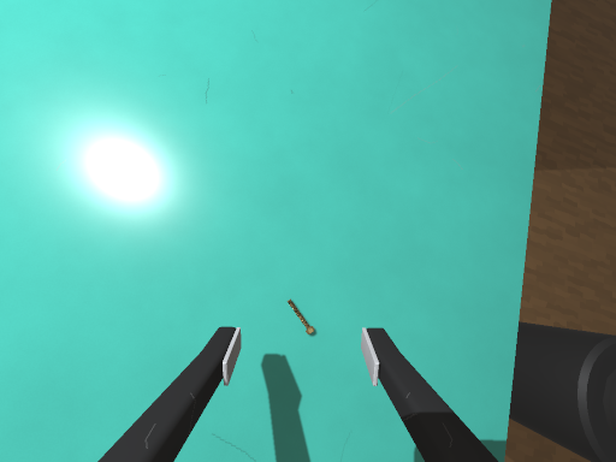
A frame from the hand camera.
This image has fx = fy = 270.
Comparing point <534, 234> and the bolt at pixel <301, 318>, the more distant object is point <534, 234>.
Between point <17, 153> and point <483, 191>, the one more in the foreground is point <17, 153>.
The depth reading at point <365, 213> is 19.5 cm.
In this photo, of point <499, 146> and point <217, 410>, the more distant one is point <499, 146>.
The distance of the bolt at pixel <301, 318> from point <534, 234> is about 143.8 cm.
